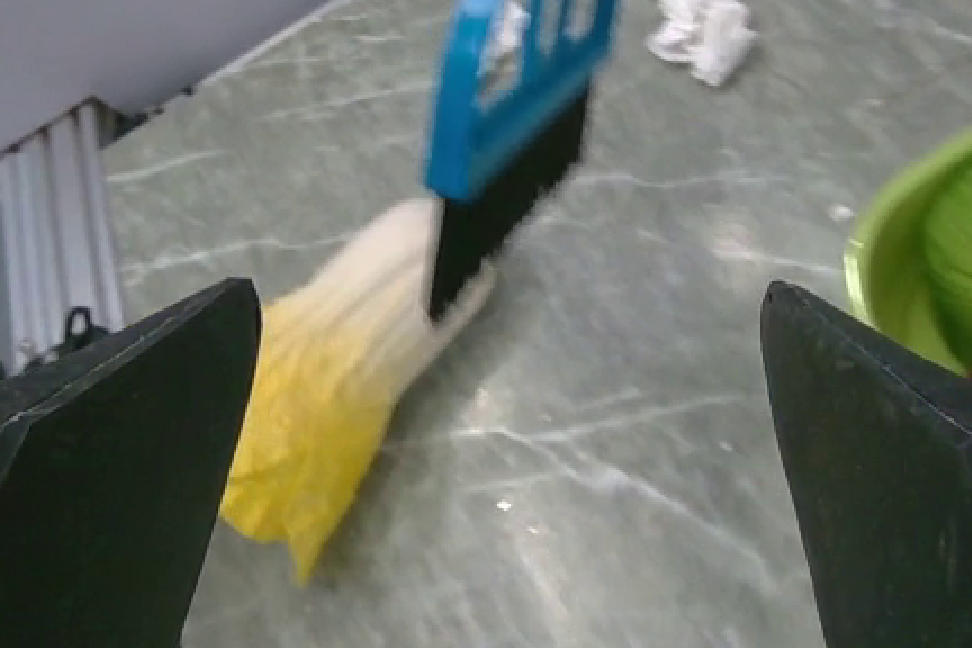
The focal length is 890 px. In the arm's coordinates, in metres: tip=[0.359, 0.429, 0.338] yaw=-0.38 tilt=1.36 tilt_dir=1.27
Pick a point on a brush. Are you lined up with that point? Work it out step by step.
Brush: pixel (509, 142)
Going straight down, the gripper lands at: (755, 523)
Gap right in the picture ≈ -0.004 m
Gap up in the picture ≈ 0.037 m
Picture right, in the arm's axes = (cos(yaw), sin(yaw)) = (cos(-0.38), sin(-0.38)) = (0.929, -0.371)
Picture up, in the arm's axes = (-sin(yaw), cos(yaw)) = (0.371, 0.929)
Move = gap right * picture right + gap up * picture up = -0.004 * (0.929, -0.371) + 0.037 * (0.371, 0.929) = (0.010, 0.036) m
New position = tip + move = (0.359, 0.429) + (0.010, 0.036) = (0.369, 0.465) m
Distance to move = sqrt(0.010^2 + 0.036^2) = 0.037 m
Lined up (within 0.02 m)? 0.037 >= 0.02, so no
